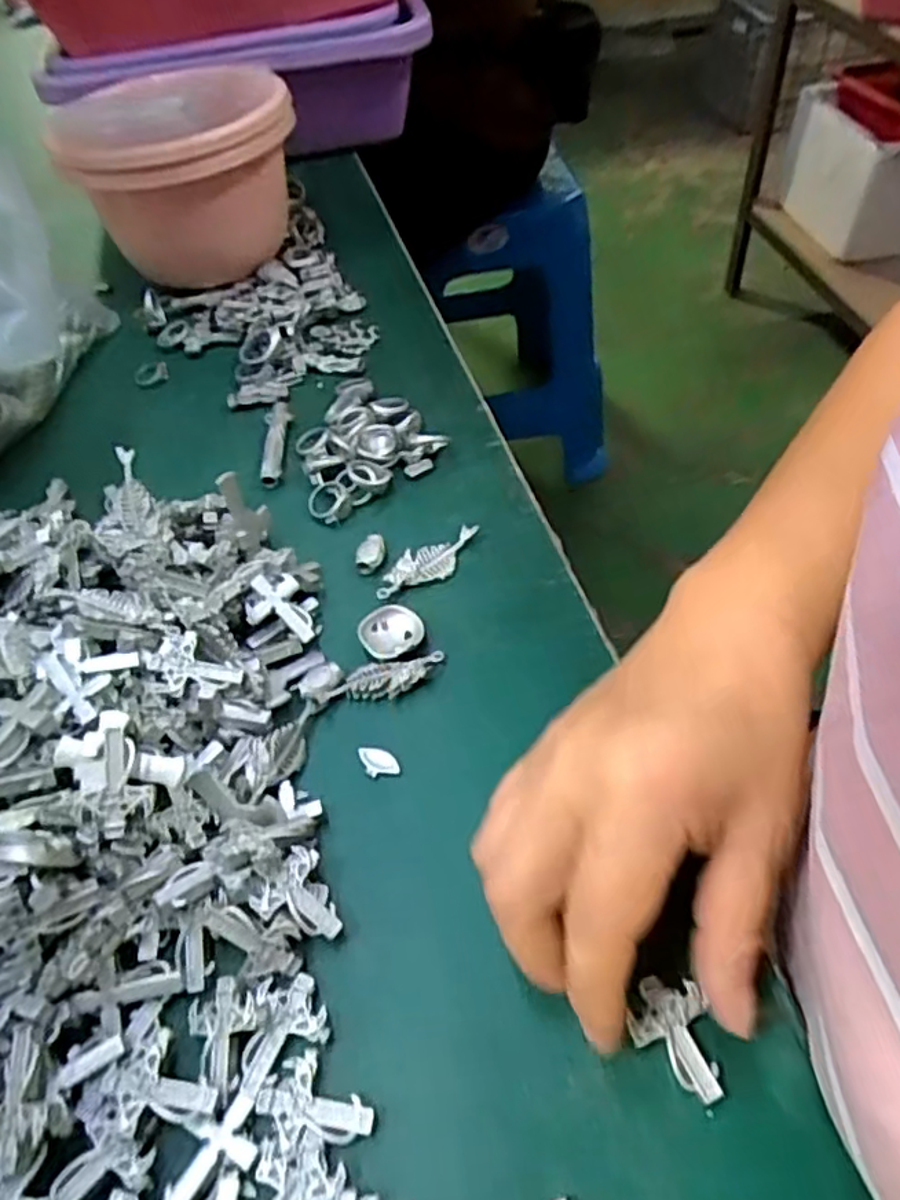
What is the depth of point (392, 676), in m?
0.329
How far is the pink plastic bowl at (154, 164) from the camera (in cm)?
51.0
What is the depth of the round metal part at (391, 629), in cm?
34.5
